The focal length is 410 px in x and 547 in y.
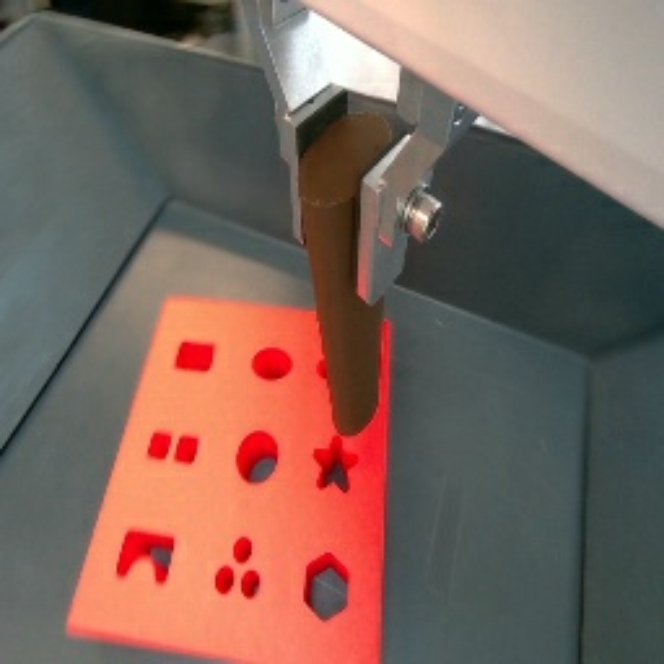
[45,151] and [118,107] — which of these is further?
[118,107]

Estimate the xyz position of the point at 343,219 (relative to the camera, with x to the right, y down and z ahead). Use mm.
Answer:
(6, -25, 119)

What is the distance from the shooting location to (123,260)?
49.6cm

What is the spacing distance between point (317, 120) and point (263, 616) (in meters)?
0.27

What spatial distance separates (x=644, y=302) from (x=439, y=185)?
203 mm

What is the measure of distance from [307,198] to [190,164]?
1.429ft

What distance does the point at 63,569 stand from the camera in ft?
1.17

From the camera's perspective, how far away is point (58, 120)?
0.47 metres

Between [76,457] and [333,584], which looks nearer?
[333,584]

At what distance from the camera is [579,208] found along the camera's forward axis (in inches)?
13.66

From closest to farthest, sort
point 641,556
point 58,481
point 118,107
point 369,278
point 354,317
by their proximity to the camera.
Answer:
point 369,278
point 354,317
point 641,556
point 58,481
point 118,107

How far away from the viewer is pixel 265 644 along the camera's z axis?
0.28 metres

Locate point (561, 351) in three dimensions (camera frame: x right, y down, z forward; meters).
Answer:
(0.255, 0.016, 0.433)

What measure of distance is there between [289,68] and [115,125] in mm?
481

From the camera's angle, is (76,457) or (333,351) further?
(76,457)

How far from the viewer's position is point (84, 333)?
460 millimetres

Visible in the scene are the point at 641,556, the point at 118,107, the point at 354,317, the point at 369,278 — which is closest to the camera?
the point at 369,278

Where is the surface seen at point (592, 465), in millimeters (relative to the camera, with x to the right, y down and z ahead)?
(248, 93, 371)

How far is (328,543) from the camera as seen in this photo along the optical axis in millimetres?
313

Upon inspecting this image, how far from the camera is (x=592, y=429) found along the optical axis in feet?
1.27

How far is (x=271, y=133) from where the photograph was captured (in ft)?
1.45

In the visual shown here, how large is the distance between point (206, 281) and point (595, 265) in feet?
1.34

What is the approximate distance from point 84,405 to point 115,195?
201 mm
